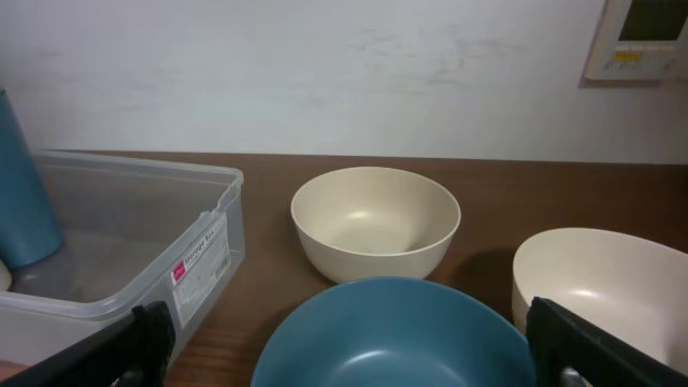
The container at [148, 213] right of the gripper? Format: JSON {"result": false}
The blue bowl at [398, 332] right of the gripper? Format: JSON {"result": true}
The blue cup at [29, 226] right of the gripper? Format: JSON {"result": false}
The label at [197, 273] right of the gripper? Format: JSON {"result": false}
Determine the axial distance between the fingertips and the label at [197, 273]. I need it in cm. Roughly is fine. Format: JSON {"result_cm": 15}
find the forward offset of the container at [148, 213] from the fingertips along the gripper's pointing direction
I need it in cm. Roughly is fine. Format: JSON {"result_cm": 26}
